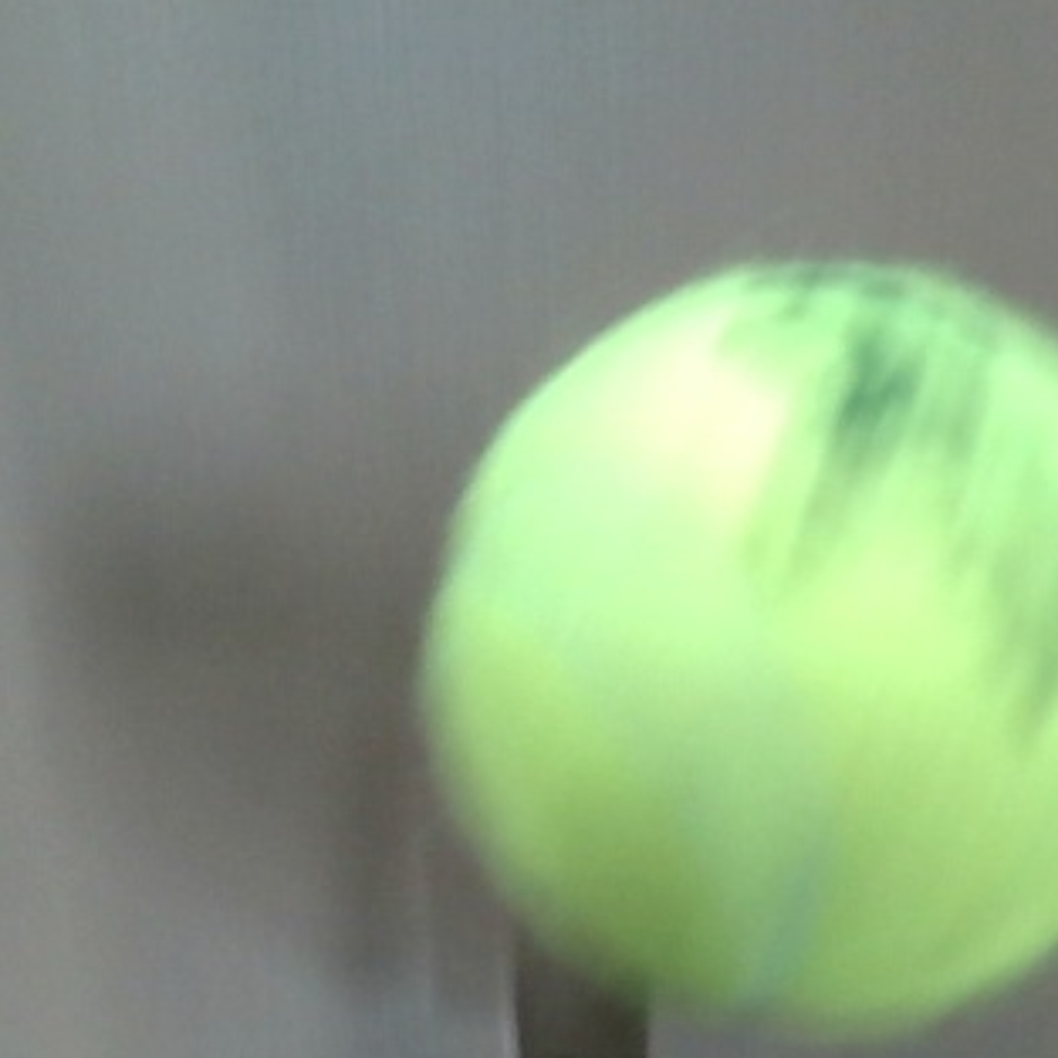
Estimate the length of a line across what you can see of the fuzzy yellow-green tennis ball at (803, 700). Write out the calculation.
Actual size: about 8.7 cm
Edge pixels: (720, 1013), (919, 272)
Size in pixels = sqrt((919 - 720)^2 + (1013 - 272)^2) = 767 px
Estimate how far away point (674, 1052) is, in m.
0.17
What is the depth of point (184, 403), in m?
0.15
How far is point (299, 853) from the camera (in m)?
0.16
